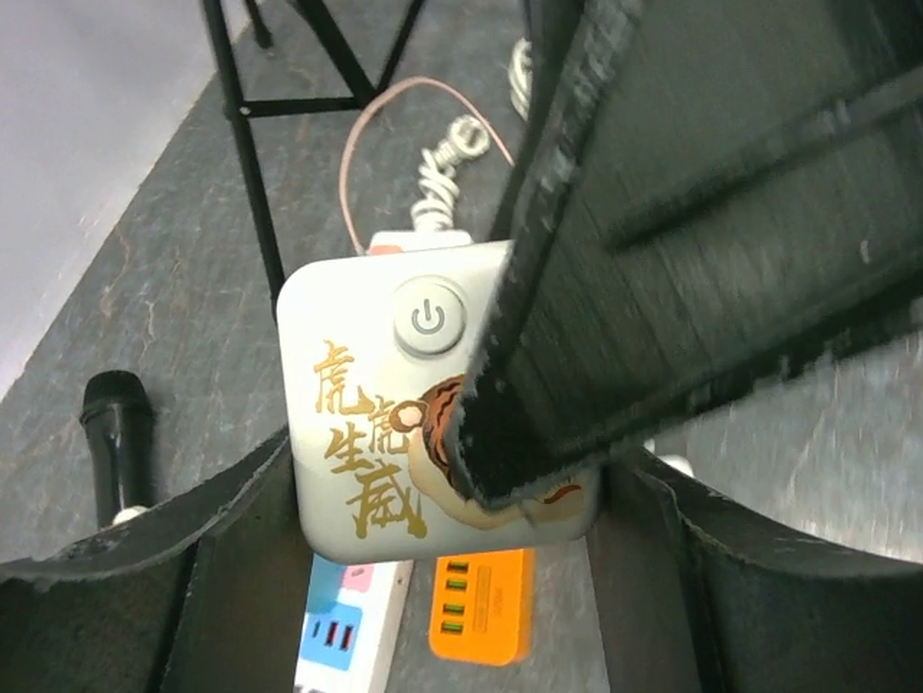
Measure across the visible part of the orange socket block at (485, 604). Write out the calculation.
Actual size ≈ 5.4 cm
Edge pixels: (432, 601), (532, 608)
Apparent size = √((532 - 432)² + (608 - 601)²) = 100 px
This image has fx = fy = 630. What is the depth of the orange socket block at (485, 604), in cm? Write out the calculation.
Distance from the camera = focal length · actual size / apparent size = 630 · 5.4 / 100 = 34.0 cm
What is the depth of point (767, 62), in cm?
6.8
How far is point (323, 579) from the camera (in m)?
0.35
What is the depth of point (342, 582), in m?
0.36
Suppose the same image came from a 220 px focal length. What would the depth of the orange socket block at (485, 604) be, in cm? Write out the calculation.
Distance from the camera = focal length · actual size / apparent size = 220 · 5.4 / 100 = 11.9 cm
